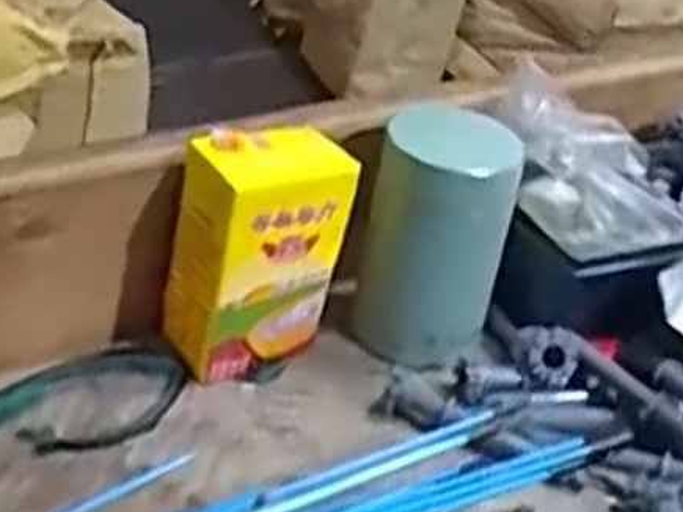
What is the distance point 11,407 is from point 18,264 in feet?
0.195

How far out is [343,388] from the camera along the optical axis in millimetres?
560

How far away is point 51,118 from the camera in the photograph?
160.6 cm

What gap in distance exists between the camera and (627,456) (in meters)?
0.514

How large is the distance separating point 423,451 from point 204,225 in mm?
131

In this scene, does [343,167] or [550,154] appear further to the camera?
[550,154]

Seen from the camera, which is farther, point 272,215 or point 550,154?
point 550,154

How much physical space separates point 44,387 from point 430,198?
18.7cm

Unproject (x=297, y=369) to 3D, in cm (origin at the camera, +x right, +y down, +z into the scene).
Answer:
(-2.0, 5.2, 56.0)

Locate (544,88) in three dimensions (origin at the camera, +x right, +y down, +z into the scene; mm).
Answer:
(103, -85, 609)

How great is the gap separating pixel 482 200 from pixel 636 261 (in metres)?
0.086

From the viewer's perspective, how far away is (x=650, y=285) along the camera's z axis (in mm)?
571

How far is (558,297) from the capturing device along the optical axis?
589mm

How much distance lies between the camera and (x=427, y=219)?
54.5 centimetres

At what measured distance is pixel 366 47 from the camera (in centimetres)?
226.6

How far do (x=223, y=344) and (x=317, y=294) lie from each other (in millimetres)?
48

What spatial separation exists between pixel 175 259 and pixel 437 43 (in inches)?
72.32

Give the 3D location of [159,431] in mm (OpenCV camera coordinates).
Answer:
(-76, 73, 511)

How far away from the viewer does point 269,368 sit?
0.554 meters

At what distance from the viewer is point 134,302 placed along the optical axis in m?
0.553
